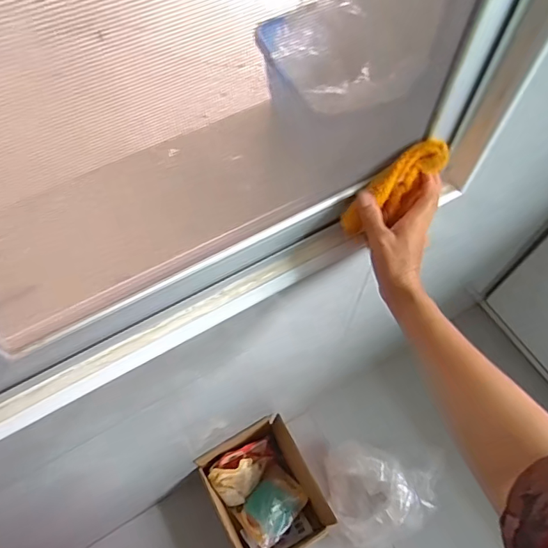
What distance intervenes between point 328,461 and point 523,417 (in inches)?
39.39

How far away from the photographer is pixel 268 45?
630 millimetres

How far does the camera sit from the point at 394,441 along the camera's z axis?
1.355m

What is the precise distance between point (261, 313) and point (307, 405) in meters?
0.303

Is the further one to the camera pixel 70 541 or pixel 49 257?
pixel 70 541

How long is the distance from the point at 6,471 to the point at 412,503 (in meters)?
0.974

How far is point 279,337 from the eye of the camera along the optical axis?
1304mm

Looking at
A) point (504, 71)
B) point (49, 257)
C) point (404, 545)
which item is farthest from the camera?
point (404, 545)

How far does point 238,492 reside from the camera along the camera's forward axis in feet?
4.078

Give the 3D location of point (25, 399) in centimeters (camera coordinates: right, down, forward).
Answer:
(-25.5, 12.9, 47.5)

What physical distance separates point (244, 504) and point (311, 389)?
0.366 m

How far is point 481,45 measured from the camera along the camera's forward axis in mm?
440

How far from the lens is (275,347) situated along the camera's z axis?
130.7cm

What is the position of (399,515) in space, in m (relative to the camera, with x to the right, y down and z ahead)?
(0.323, 0.620, 1.150)

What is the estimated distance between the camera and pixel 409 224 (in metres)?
0.504

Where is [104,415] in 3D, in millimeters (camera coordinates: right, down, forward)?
(-429, 360, 1168)

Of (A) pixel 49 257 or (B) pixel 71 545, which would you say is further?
(B) pixel 71 545

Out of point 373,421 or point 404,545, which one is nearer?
point 404,545

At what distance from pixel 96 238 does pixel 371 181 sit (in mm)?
376

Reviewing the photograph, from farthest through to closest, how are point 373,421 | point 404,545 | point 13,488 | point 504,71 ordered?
1. point 373,421
2. point 404,545
3. point 13,488
4. point 504,71

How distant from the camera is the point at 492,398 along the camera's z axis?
1.404ft

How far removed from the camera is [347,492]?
50.78 inches

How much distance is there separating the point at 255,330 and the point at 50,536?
27.79 inches
